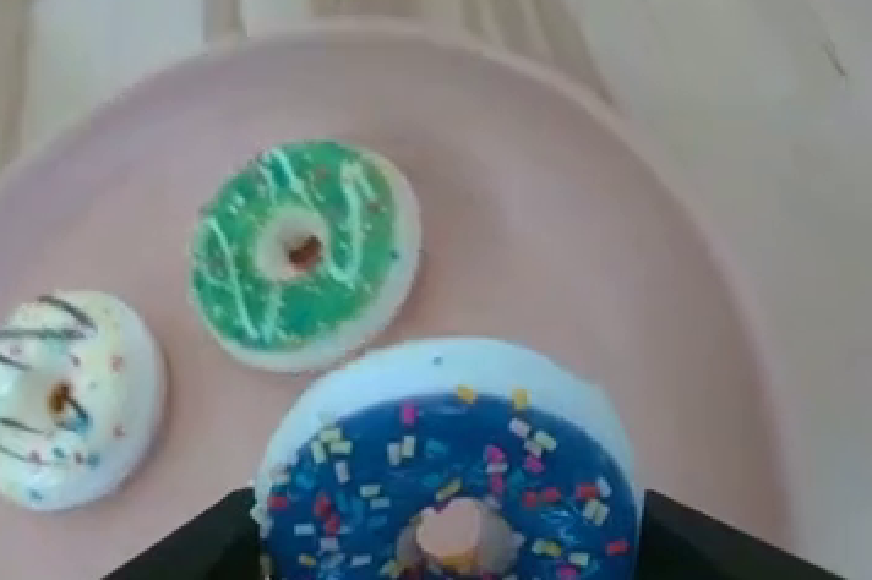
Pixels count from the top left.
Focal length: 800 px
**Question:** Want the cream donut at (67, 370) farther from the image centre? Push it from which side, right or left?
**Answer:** right

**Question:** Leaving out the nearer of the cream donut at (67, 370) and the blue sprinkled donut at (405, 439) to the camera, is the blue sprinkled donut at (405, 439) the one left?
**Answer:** no

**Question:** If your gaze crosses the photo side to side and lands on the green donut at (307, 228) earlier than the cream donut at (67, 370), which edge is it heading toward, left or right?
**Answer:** left

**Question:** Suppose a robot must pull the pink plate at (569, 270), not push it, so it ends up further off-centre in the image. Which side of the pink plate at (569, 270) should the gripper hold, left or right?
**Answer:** right

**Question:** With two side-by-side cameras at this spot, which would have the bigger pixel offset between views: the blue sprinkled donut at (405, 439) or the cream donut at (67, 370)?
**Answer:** the blue sprinkled donut

